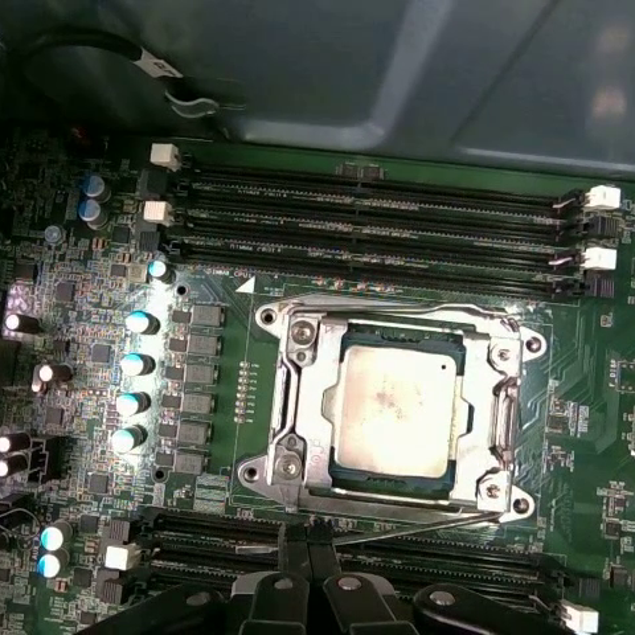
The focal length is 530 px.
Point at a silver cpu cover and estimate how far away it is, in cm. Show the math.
Location: (394, 393)
Endpoints: (274, 400), (515, 418)
Size in pixels = sqrt((515 - 274)**2 + (418 - 400)**2) = 242 px
Real size ~ 8.2 cm
Distance = focal length * real size / size in pixels = 530 * 8.2 / 242 = 18.0 cm
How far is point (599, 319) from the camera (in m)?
0.184
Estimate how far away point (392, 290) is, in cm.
18.7
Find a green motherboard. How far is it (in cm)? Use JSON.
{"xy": [603, 420], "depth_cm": 18.2}
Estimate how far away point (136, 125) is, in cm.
19.1
